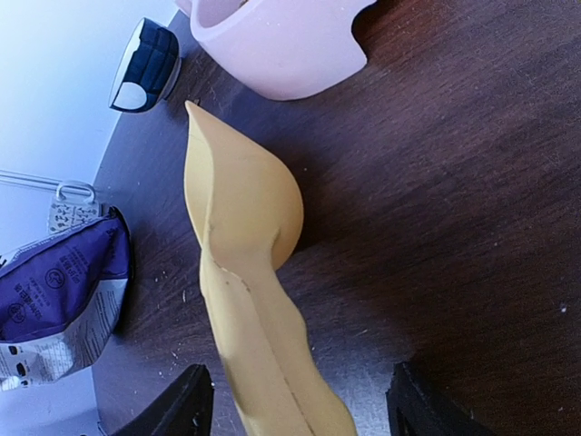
Distance of pixel <222, 327> from the lens, in m? Round it. Approximately 0.08 m
How far away does pixel <35, 183> sit from the point where this was shot, in m? Round it. Approximately 0.73 m
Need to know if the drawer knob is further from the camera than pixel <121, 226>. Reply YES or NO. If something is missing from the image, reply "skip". skip
Find the yellow scoop. Give the pixel, then the depth in m. If something is missing from the image, reply "skip". <241, 209>, 0.10 m
